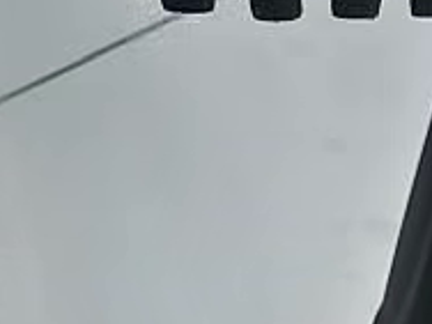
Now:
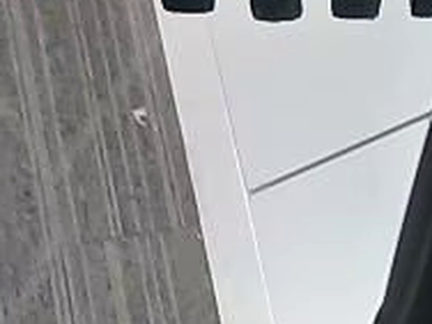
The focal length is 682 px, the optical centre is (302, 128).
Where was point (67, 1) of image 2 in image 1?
out of view
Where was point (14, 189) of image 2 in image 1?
out of view
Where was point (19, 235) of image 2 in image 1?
out of view
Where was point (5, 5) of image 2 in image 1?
out of view
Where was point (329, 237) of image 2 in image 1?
[75, 147]
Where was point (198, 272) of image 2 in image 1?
out of view
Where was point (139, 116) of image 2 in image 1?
out of view
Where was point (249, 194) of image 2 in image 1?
out of view
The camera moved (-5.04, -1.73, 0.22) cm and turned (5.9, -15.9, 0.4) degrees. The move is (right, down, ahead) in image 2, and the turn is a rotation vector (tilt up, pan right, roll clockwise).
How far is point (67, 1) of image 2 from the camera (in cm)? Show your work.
Same point in image 1: out of view, so can't triangulate
Depth by eye ≈ 72.3 cm
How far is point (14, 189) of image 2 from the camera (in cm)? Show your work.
Same point in image 1: out of view, so can't triangulate
Depth by eye ≈ 63.1 cm
